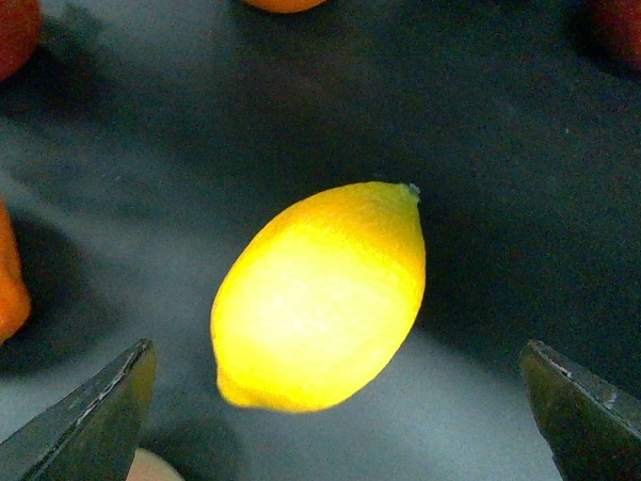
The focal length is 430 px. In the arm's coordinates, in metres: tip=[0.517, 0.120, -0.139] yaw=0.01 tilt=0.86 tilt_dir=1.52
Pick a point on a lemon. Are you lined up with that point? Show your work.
Lemon: at (321, 299)
Where the gripper would land, going straight down: (321, 364)
Gap right in the image ≈ -0.001 m
Gap up in the image ≈ 0.018 m
Image right, in the arm's axes = (cos(yaw), sin(yaw)) = (cos(0.01), sin(0.01)) = (1.000, 0.010)
Image up, in the arm's axes = (-sin(yaw), cos(yaw)) = (-0.010, 1.000)
Move = gap right × image right + gap up × image up = -0.001 × (1.000, 0.010) + 0.018 × (-0.010, 1.000) = (-0.001, 0.018) m
Goal = tip + move = (0.517, 0.120) + (-0.001, 0.018) = (0.516, 0.138) m
Distance to move = √((-0.001)² + 0.018²) = 0.018 m
Lined up (within 0.02 m)? 0.018 < 0.02, so yes
